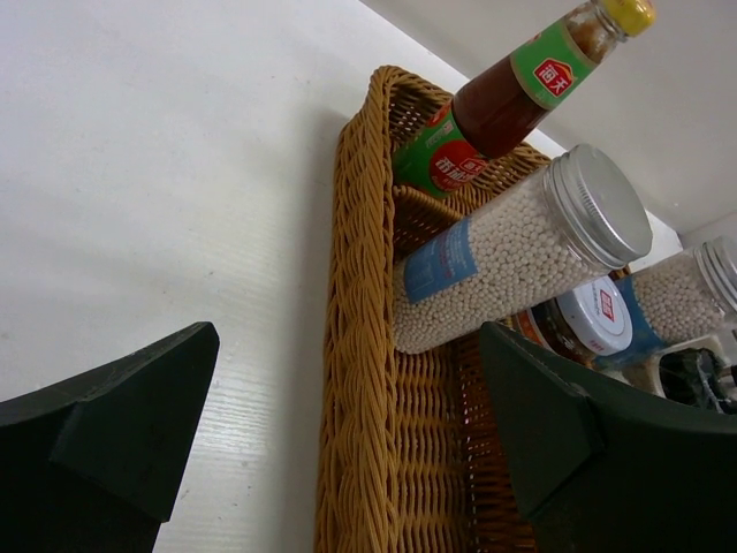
Operator: Is point (215,396) less than 50 centimeters out from the lens? (Y/N)
Robot: Y
Operator: How distant is point (210,234) from point (480,520) (centimeters)?
Robot: 22.9
Operator: What is the distance between the camera and point (188,47) (centimeters)?
Robot: 30.7
Operator: Say whether point (628,467) is located less than 5 centimeters from the camera that shot this. (Y/N)
Robot: N
Operator: How far does point (210,234) lie from the point of view of this shot (centimeters)?
Robot: 25.7
Operator: At what distance from the camera does point (66,121) appear (centimeters)?
Robot: 23.6
